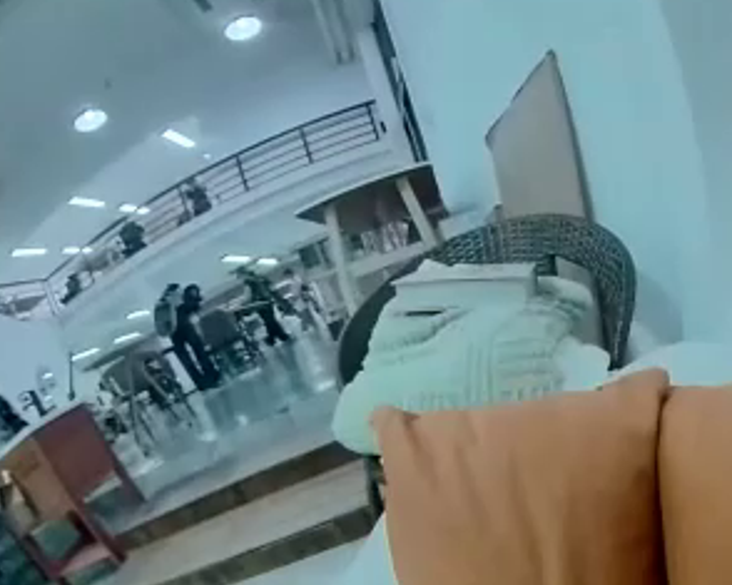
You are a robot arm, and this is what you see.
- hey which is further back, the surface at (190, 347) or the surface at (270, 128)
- the surface at (270, 128)
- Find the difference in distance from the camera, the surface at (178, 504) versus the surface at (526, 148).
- 0.47 metres
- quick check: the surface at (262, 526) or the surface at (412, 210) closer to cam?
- the surface at (262, 526)
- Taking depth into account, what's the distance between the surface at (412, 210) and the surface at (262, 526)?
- 1.32 metres
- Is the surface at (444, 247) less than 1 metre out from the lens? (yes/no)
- yes
